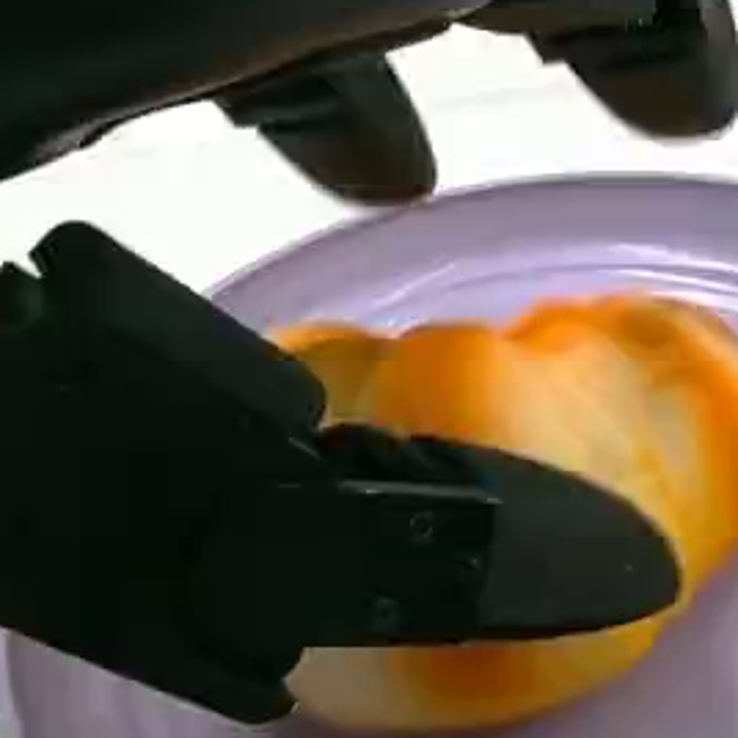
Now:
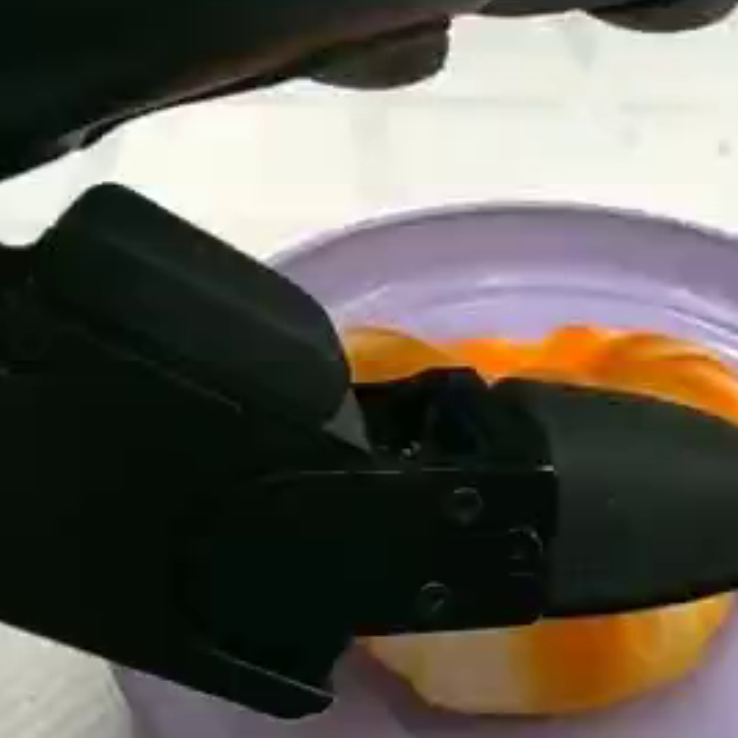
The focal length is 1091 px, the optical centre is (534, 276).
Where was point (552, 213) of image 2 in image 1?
[515, 186]
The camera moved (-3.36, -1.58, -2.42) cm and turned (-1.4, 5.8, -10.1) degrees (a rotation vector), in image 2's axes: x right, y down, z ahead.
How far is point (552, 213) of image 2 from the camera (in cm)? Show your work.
In image 1: (515, 186)
Lens distortion: small
With the camera's turn undone = (515, 186) rotated by (1.4, -5.8, 10.1) degrees = (423, 147)
Shift in x = 423 - 552 = -129 px
Pixels from centre = 423 - 534 = -111 px
Depth = (focal length * move right - pixels from centre * move ahead) / shift = (1091 * (-3.36) - (-111) * (-2.42)) / (-129) = (-3665.76 - 268.62) / (-129) = -3934.38 / (-129) = 30.5 cm
